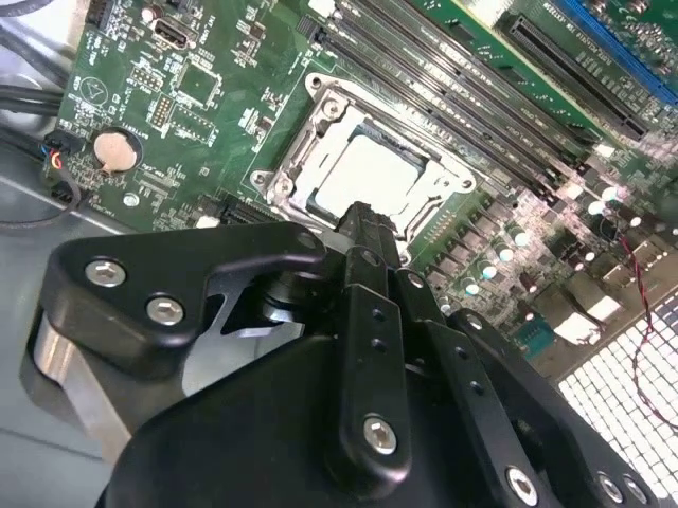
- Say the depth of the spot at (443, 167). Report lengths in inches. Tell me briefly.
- From the lens, the spot at (443, 167) is about 8.3 inches away.
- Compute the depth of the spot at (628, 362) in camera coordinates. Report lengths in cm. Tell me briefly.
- Measured from the camera, the spot at (628, 362) is 22.3 centimetres away.
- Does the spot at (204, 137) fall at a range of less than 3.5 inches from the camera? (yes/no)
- no
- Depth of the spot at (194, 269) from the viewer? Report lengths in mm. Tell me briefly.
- Relative to the camera, the spot at (194, 269) sits at a depth of 80 millimetres.
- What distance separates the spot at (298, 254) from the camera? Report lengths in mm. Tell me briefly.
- Looking through the camera, the spot at (298, 254) is about 102 millimetres away.
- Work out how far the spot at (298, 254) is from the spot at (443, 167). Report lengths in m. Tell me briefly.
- Between the spot at (298, 254) and the spot at (443, 167), the distance is 0.133 metres.
